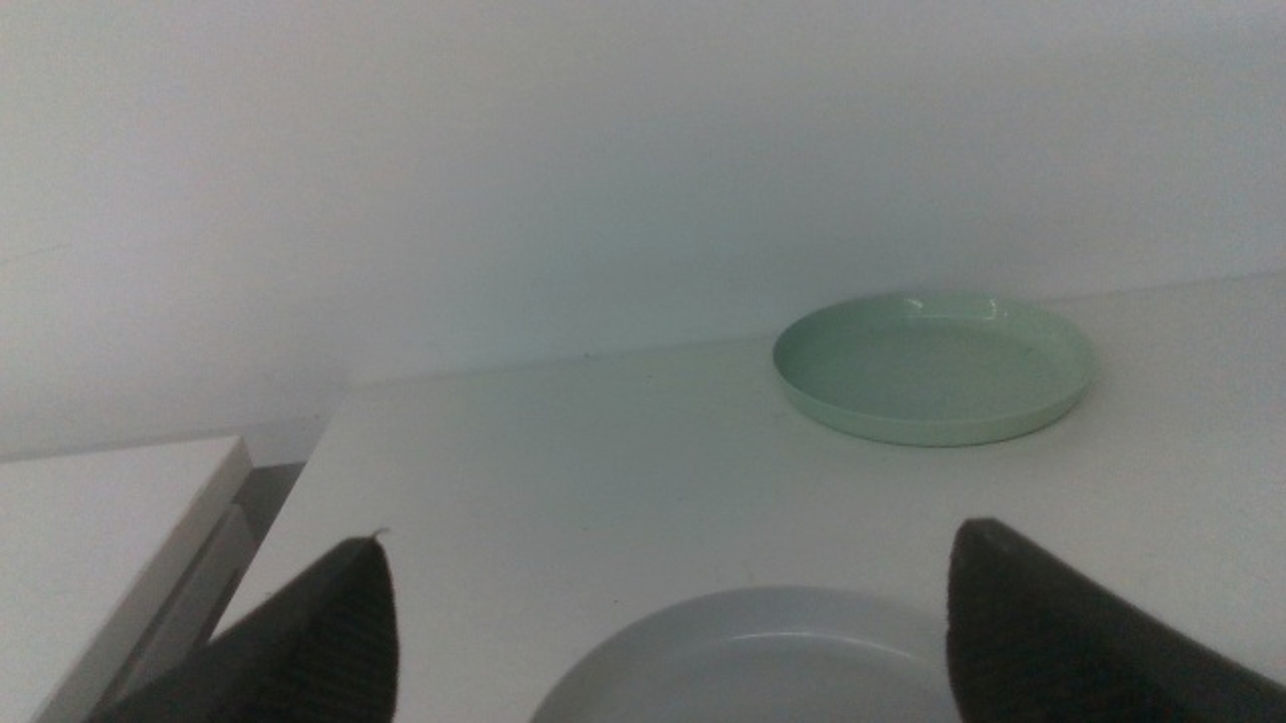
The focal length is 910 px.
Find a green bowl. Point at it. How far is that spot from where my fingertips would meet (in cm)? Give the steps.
Where the fingertips would meet: at (672, 599), depth ≈ 11.9 cm
Green bowl: at (937, 366), depth ≈ 59.7 cm
Forward = object depth - fingertip depth = 59.7 - 11.9 = 47.8 cm
Right of the fingertips ≈ 18.9 cm
Down from the fingertips ≈ -2.8 cm
Distance = √(forward² + right² + down²) = √(47.8² + 18.9² + (-2.8)²) = 51.5 cm
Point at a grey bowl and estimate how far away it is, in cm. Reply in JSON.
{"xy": [766, 673], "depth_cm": 36.9}
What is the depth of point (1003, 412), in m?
0.535
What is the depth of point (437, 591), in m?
0.443
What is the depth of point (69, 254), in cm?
61.9
